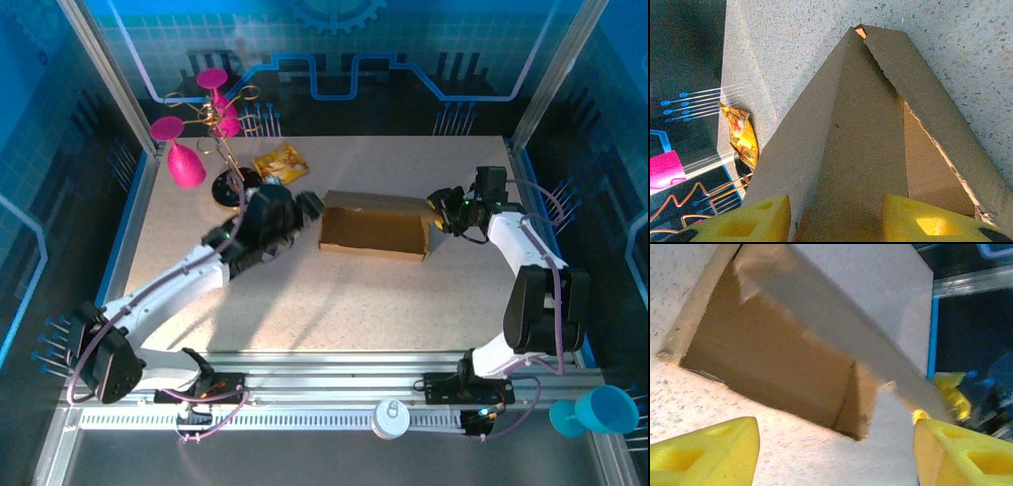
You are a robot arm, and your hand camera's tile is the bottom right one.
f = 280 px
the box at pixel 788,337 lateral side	left
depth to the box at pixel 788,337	38 centimetres
